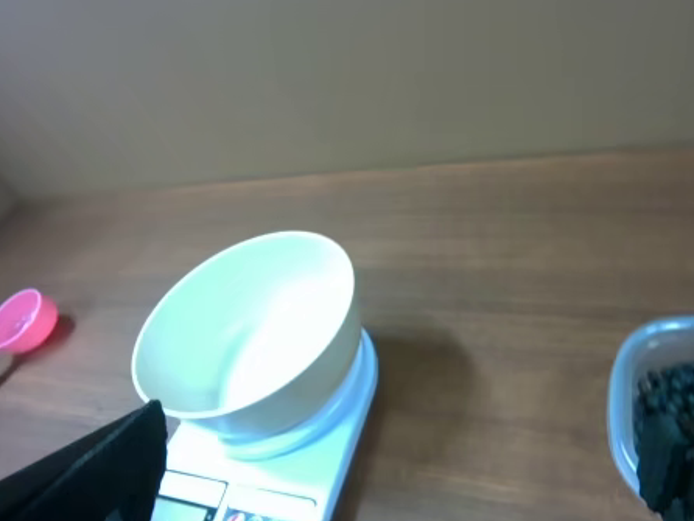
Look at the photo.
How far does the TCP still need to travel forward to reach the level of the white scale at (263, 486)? Still 173 mm.
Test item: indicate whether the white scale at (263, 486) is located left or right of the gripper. Looks like left.
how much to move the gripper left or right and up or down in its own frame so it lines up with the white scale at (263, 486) Go 102 mm to the left and 218 mm down.
